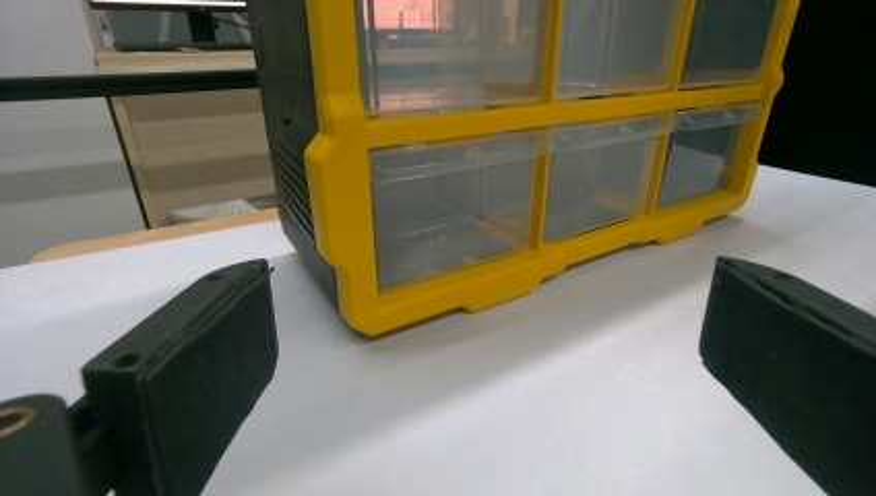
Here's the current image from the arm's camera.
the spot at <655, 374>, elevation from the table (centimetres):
0.0
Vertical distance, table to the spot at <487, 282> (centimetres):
1.9
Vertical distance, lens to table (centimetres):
15.4
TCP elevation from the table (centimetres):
9.9
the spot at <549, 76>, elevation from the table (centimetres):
13.4
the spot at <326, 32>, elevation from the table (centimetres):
15.7
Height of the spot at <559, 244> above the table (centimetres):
2.4
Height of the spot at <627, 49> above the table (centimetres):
14.7
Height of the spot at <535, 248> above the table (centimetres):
2.7
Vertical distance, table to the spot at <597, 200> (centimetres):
4.6
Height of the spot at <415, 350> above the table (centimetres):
0.0
